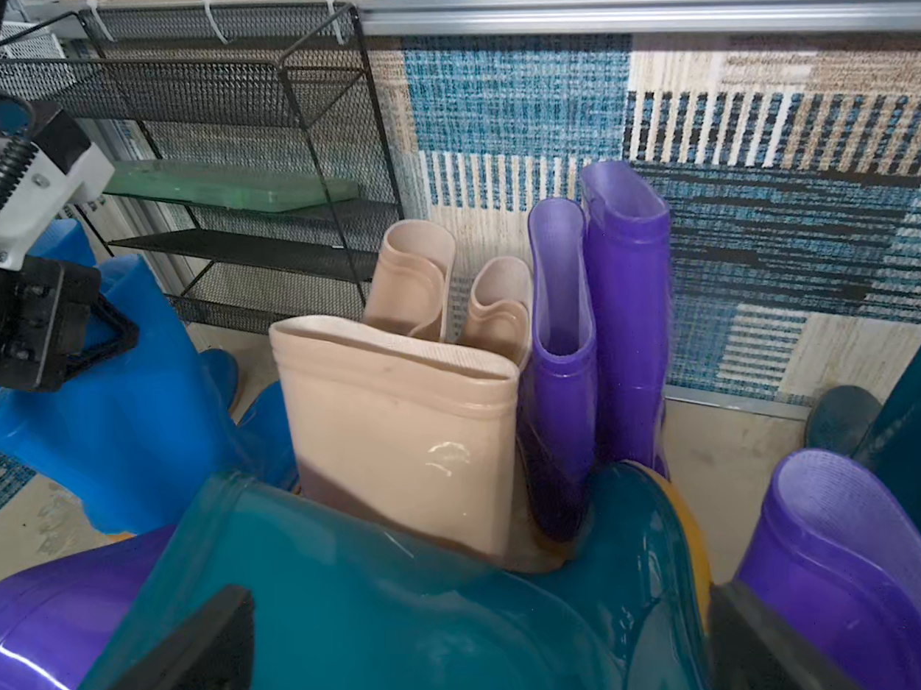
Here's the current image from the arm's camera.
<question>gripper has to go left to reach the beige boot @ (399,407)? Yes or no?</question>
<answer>yes</answer>
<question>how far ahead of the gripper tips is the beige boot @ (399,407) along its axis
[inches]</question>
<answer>Something like 6.2 inches.</answer>
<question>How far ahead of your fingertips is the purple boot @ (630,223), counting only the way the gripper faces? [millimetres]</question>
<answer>About 225 millimetres, forward only.</answer>
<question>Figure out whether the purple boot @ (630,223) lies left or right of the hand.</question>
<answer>The answer is right.</answer>
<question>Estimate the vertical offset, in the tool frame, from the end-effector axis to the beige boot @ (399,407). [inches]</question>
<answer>It's 2.4 inches down in the gripper's frame.</answer>
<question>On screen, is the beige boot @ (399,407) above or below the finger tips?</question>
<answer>The beige boot @ (399,407) appears above the finger tips in the frame.</answer>
